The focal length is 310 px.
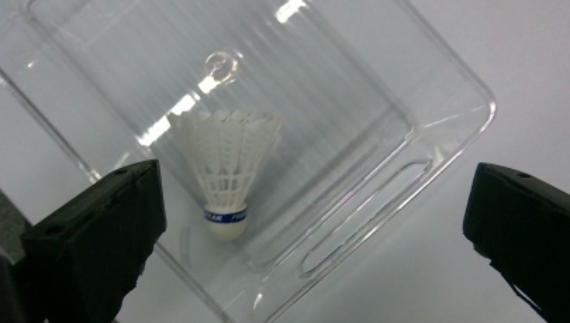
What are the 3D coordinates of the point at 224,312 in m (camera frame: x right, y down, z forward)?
(-0.042, 0.105, 0.212)

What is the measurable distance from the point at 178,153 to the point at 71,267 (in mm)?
163

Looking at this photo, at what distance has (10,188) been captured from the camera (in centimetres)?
21.3

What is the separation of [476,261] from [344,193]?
0.345ft

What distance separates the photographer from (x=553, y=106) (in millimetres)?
214

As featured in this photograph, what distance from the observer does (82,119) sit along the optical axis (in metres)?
0.213

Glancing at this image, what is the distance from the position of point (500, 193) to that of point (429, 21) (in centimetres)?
17.9

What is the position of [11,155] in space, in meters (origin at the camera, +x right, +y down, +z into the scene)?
(-0.191, -0.004, 0.212)

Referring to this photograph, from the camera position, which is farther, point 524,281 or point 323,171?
point 323,171

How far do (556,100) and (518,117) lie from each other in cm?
3.0

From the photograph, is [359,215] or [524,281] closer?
[524,281]

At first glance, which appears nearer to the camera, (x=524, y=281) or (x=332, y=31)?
(x=524, y=281)

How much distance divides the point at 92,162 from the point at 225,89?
107 mm

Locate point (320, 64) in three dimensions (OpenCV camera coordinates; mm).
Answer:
(25, -68, 213)

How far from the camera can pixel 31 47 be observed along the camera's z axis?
21.2 centimetres

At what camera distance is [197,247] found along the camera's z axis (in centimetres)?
21.2

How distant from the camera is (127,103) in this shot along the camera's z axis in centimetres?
21.3

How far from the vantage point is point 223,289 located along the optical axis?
0.696 ft

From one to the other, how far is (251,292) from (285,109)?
129 mm

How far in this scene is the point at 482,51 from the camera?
0.700 feet

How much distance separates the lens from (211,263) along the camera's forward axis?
0.212 meters
